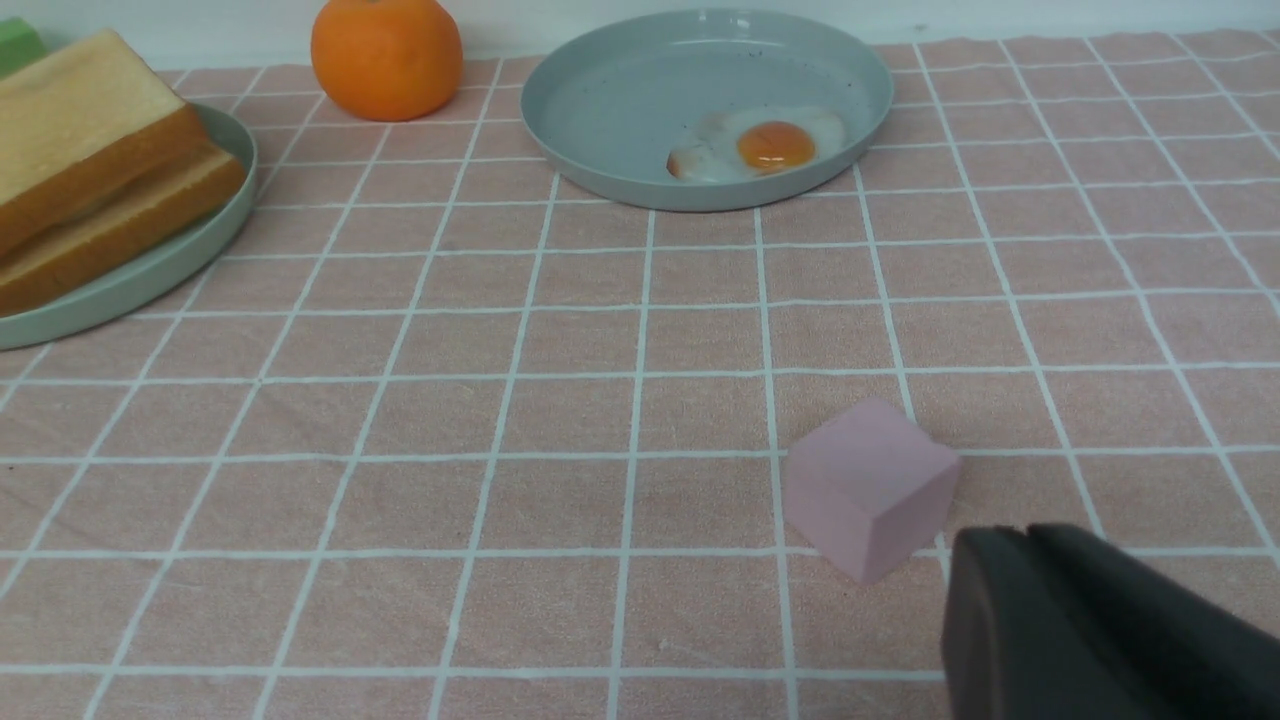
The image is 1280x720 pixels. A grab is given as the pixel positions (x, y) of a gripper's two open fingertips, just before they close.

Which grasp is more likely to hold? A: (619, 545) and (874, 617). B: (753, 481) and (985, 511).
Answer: B

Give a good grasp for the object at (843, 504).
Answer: [[792, 430], [972, 617]]

